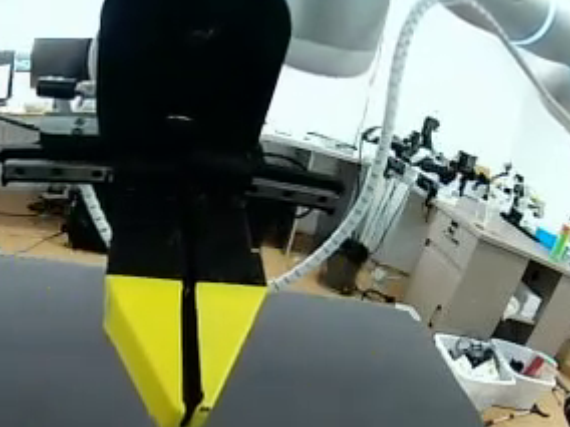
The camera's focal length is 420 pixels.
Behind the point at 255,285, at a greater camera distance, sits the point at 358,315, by 0.47 m.
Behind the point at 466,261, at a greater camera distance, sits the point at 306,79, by 0.98 m.
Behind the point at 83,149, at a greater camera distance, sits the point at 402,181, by 2.21 m.
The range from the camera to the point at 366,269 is 2.73 m.
